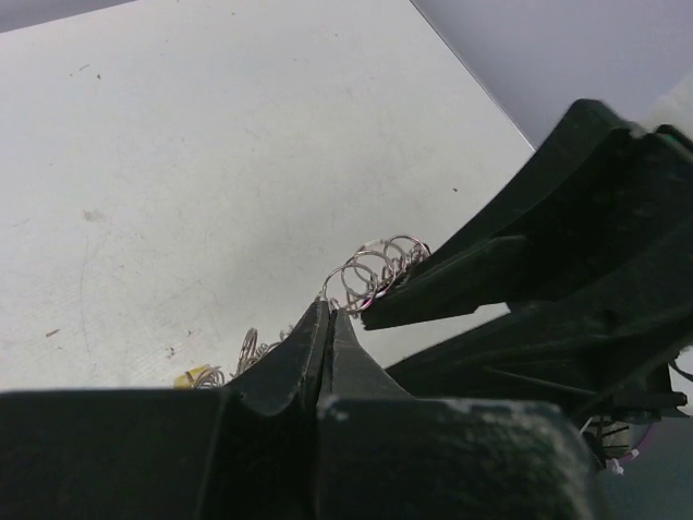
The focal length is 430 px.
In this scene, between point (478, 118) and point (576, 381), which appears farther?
point (478, 118)

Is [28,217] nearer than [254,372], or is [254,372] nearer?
[254,372]

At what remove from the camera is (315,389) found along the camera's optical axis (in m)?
0.079

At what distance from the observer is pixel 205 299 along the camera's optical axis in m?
0.469

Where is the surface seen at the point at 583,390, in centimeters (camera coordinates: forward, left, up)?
(14.5, -8.1, -4.5)

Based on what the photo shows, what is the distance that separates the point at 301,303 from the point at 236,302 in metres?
0.074

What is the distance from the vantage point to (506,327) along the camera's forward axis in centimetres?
14.7

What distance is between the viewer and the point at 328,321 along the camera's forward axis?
12.5 centimetres

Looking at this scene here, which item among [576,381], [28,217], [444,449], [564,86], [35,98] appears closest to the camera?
[444,449]

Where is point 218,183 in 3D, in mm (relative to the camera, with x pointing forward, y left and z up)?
(521, 156, 93)

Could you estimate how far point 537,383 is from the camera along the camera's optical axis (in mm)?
151

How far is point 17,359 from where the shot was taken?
39.6cm

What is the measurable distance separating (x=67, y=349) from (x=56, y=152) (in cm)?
22.3

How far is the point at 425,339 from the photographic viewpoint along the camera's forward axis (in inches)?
21.05

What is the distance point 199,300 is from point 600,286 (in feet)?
1.351

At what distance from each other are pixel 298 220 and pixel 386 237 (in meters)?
0.119

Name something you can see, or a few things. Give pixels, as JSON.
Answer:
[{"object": "keyring", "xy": [377, 270]}]

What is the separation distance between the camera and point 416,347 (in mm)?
528
